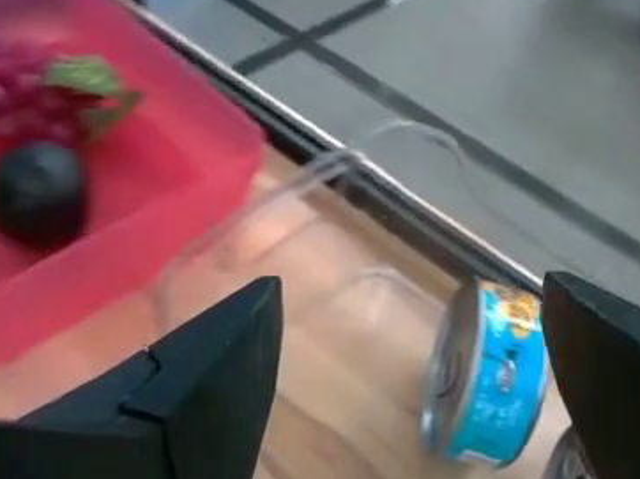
Measured left/right from the fingertips, the dark plum at (39, 188) sits 183 mm left.
Ignoring sideways offset, the dark plum at (39, 188) is ahead of the fingertips along the approach axis by 188 mm.
